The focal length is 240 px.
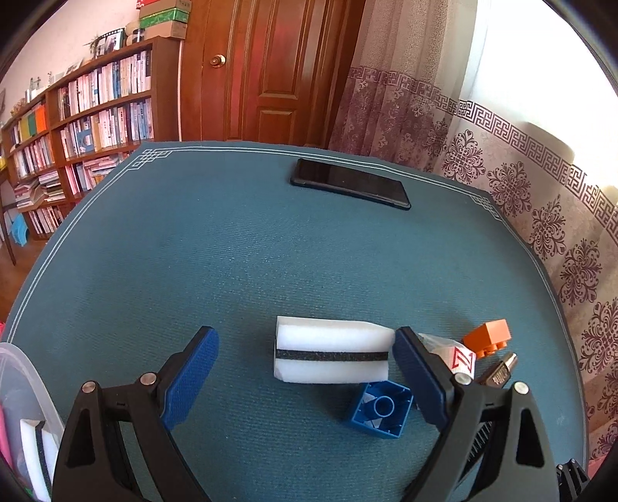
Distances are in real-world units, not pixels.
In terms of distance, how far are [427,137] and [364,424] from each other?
0.713 m

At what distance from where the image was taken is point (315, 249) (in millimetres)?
217

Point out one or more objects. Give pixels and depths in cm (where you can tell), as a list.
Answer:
- blue brick [381, 409]: 11.2 cm
- wooden door [270, 70]: 81.4 cm
- black phone [350, 189]: 29.0 cm
- clear plastic bowl [19, 383]

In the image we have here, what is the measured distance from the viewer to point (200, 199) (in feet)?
0.819

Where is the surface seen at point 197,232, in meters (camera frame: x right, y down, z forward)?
(-0.104, -0.031, 0.213)

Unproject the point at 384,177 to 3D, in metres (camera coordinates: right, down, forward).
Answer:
(0.124, -0.133, 0.335)

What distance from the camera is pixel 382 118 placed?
1.829 feet

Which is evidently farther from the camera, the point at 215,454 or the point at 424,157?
the point at 424,157

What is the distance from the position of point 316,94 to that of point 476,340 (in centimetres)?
117.2

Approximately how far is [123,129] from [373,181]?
1209 millimetres

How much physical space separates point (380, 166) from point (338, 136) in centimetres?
51.3

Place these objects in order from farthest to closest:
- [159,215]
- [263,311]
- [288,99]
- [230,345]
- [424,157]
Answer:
[288,99] → [424,157] → [159,215] → [263,311] → [230,345]

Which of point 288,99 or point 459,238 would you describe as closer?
point 459,238

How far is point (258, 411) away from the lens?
11.9 centimetres

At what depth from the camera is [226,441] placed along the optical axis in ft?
0.336

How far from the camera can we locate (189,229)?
21.4 centimetres

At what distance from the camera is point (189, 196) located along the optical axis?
0.252 meters

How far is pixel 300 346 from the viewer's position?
0.336 ft
